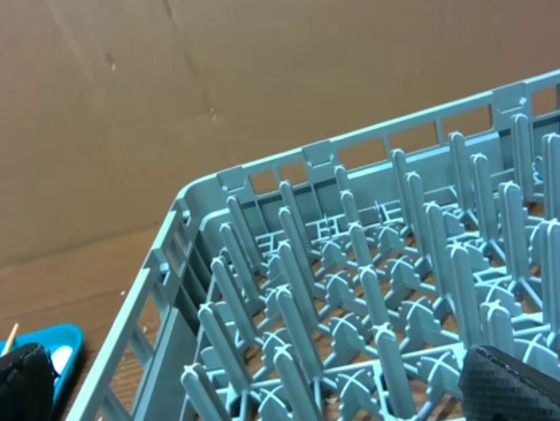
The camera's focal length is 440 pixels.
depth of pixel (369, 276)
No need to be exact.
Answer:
32 cm
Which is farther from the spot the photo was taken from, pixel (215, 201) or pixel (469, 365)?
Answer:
pixel (215, 201)
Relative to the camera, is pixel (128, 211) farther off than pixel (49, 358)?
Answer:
yes
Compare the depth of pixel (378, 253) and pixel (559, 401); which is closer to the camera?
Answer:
pixel (559, 401)
